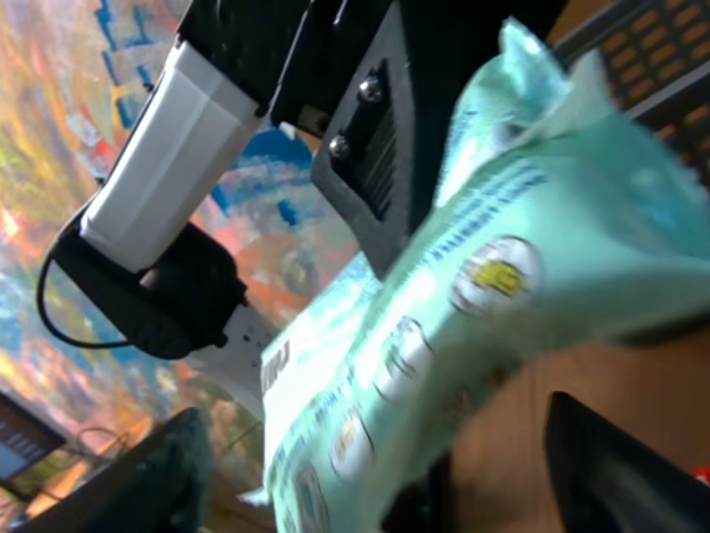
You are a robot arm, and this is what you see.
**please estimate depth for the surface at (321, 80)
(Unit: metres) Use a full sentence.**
In this image, the depth of the surface at (321, 80) is roughly 0.158 m.

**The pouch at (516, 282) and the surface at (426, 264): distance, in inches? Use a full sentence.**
The direct distance between the pouch at (516, 282) and the surface at (426, 264) works out to 0.6 in.

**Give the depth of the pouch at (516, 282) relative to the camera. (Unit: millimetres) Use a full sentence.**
The pouch at (516, 282) is at a depth of 61 mm.

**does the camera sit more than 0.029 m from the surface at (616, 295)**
yes

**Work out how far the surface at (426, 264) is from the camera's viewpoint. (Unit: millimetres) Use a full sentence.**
The depth of the surface at (426, 264) is 72 mm.

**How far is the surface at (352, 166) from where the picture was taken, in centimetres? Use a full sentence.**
The range from the camera to the surface at (352, 166) is 13.8 cm.

